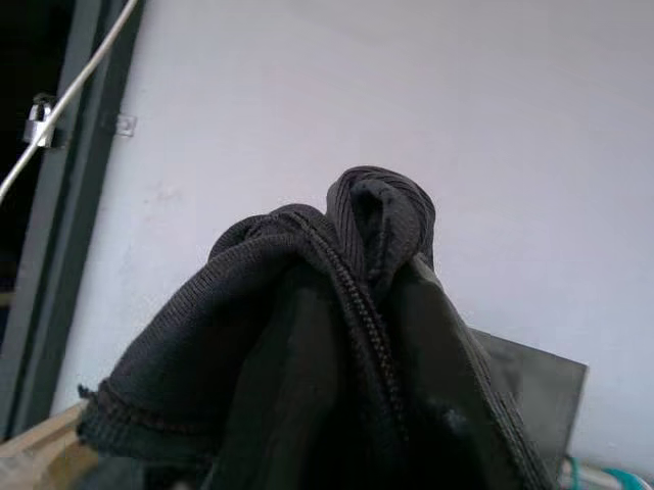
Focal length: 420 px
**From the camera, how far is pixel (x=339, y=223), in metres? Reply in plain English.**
Along the camera's viewing axis, pixel (x=339, y=223) is 0.078 metres out.

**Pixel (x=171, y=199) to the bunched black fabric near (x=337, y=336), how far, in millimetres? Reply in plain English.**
Going straight from pixel (x=171, y=199) to the bunched black fabric near (x=337, y=336) covers 697 millimetres.

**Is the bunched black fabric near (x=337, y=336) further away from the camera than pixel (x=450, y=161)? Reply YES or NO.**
NO.

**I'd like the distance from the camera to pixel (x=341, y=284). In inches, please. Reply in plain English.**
The distance between the lens and pixel (x=341, y=284) is 2.6 inches.

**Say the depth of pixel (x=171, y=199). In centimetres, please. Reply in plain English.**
Pixel (x=171, y=199) is at a depth of 70.0 centimetres.

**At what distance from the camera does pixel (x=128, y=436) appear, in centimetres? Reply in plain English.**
From the viewpoint of this photo, pixel (x=128, y=436) is 7.0 centimetres away.

